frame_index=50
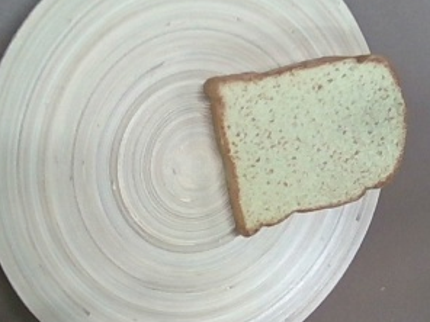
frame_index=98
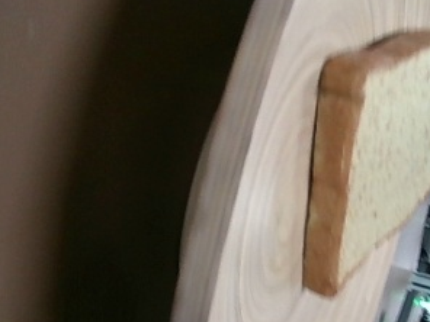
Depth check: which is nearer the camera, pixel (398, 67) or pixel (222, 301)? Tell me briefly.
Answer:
I'd say pixel (222, 301).
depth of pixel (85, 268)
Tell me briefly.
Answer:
It's about 5.2 inches away.
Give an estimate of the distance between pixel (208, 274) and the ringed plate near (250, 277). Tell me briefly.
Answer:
Just about 3.9 inches.
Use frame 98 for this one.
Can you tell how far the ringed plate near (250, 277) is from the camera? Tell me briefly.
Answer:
The depth is 7.5 inches.
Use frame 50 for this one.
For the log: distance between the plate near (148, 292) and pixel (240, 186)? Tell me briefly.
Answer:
Somewhere around 3.9 inches.
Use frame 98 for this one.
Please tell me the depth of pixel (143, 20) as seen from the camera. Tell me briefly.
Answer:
About 5.4 inches.
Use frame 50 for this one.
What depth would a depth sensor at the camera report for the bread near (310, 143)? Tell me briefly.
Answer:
16.3 inches from the camera.
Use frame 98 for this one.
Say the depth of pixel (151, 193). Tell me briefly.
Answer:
Close to 6.0 inches.
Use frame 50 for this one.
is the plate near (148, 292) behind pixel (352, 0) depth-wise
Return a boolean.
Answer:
False
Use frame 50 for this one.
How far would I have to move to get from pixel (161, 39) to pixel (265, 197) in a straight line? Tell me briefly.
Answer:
It comes to 5.2 inches.
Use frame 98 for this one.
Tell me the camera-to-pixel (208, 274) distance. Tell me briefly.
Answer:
Around 3.7 inches.
